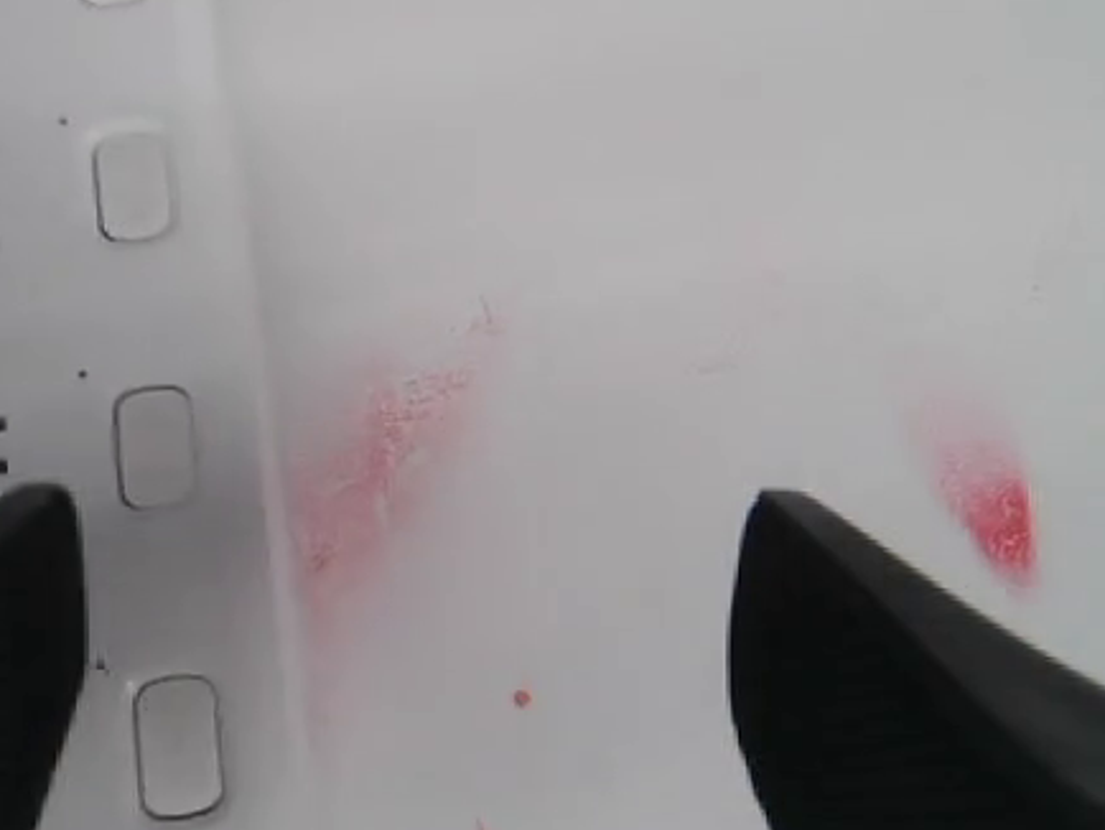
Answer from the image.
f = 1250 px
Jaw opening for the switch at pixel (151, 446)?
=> 0.012 m.
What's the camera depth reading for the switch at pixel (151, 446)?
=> 0.188 m.
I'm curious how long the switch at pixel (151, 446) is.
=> 0.018 m.
